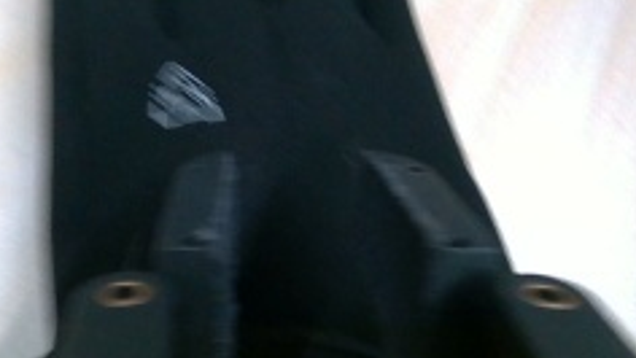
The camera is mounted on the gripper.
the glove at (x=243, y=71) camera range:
6 in
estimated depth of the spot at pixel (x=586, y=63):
8 in
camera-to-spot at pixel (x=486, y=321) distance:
3 in
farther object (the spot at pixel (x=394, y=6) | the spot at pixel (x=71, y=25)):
the spot at pixel (x=394, y=6)
